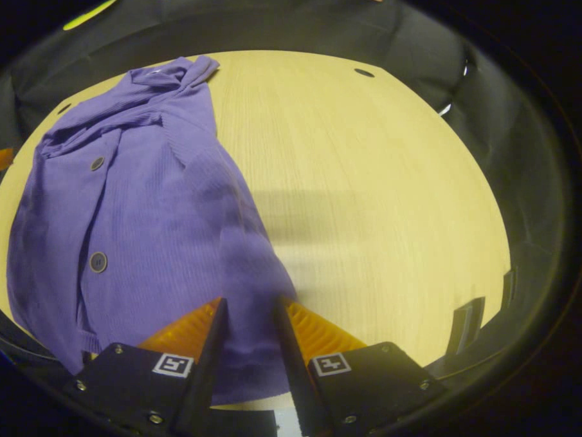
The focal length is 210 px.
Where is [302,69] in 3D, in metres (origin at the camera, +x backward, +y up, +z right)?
(-0.340, 0.369, 0.046)

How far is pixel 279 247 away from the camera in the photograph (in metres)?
0.162

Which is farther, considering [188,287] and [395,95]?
[395,95]

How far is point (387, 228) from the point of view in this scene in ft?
0.599

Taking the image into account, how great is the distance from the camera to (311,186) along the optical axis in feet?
0.631

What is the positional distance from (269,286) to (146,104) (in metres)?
0.306

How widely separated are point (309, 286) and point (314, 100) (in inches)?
11.43

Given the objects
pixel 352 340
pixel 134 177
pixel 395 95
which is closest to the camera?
pixel 352 340

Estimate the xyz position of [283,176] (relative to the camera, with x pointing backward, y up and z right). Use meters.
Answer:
(-0.194, 0.045, -0.007)

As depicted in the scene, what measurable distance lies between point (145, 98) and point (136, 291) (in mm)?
293

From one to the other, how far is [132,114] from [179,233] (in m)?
0.206

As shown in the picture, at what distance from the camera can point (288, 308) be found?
4.82 inches

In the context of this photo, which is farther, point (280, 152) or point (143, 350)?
point (280, 152)

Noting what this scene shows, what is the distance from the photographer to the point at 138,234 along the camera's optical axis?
142mm

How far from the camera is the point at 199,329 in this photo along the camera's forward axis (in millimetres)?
91

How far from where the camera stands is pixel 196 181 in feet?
0.519

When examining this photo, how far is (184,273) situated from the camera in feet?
0.450

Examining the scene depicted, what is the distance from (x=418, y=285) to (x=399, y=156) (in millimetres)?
178

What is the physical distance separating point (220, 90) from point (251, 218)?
274 millimetres

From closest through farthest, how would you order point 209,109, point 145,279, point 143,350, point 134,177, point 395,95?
point 143,350 < point 145,279 < point 134,177 < point 209,109 < point 395,95

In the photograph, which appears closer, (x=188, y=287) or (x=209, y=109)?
(x=188, y=287)

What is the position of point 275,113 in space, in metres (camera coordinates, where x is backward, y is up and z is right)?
(-0.242, 0.158, -0.015)

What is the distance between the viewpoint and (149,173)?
0.166 meters
